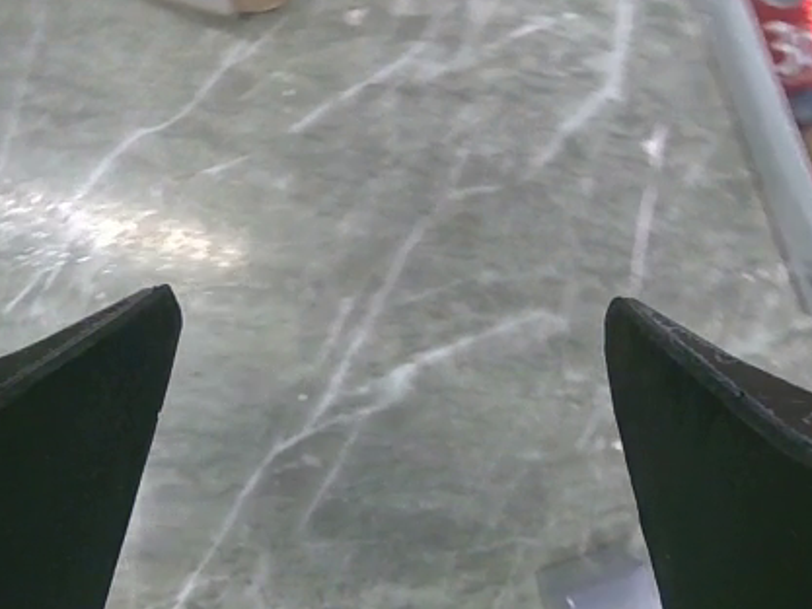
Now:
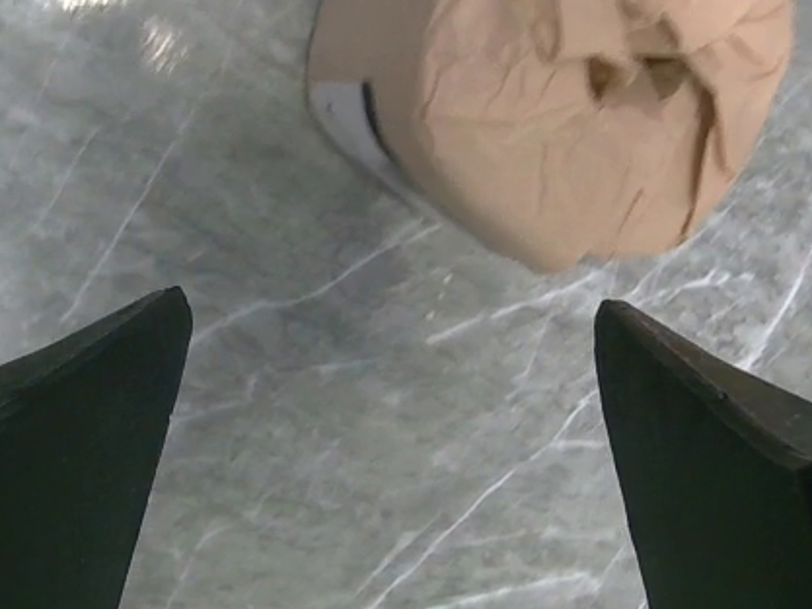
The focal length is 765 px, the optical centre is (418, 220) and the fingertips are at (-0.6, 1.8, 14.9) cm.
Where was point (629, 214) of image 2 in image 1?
out of view
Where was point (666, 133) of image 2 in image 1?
out of view
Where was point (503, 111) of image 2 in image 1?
out of view
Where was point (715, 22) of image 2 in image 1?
out of view
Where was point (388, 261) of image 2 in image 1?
[232, 75]
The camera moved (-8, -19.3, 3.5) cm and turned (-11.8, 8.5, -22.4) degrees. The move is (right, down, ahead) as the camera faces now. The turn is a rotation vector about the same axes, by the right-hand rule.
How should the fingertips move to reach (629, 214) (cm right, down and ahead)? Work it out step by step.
Same point in image 1: out of view, so can't triangulate
Depth by eye ~ 18.4 cm
Right of the camera = (x - centre x) * depth / focal length = (629 - 418) * 18.4 / 765 = 5.1 cm
Down from the camera = (y - centre y) * depth / focal length = (214 - 220) * 18.4 / 765 = -0.1 cm
From the fingertips = (right, down, depth) - fingertips = (5.1, -0.1, 18.4) - (-0.6, 1.8, 14.9) = (5.7, -1.9, 3.5) cm
Between the fingers? no
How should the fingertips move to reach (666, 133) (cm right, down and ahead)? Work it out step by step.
Same point in image 1: out of view, so can't triangulate
Depth by eye ~ 18.1 cm
Right of the camera = (x - centre x) * depth / focal length = (666 - 418) * 18.1 / 765 = 5.9 cm
Down from the camera = (y - centre y) * depth / focal length = (133 - 220) * 18.1 / 765 = -2.1 cm
From the fingertips = (right, down, depth) - fingertips = (5.9, -2.1, 18.1) - (-0.6, 1.8, 14.9) = (6.5, -3.9, 3.2) cm
Between the fingers? no
